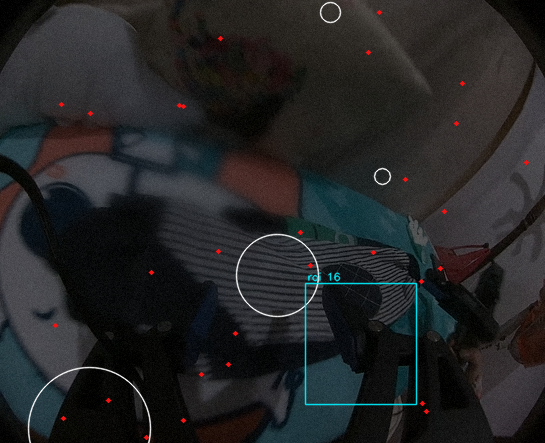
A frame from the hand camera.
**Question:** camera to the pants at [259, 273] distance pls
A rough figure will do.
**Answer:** 173 mm.

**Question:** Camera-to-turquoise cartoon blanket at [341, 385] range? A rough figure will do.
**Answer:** 161 mm.

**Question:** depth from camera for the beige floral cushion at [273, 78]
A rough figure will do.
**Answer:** 189 mm.

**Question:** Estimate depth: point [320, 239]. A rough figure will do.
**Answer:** 267 mm.

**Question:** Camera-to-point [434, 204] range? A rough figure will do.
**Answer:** 546 mm.

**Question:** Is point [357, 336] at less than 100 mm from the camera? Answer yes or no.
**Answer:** Yes.

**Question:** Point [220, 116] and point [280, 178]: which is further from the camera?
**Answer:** Point [280, 178].

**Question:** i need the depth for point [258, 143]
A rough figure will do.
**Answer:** 294 mm.

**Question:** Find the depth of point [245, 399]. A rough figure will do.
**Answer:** 122 mm.

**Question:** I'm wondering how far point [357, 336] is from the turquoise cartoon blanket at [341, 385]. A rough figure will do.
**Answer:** 151 mm.

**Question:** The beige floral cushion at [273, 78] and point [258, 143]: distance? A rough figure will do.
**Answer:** 115 mm.

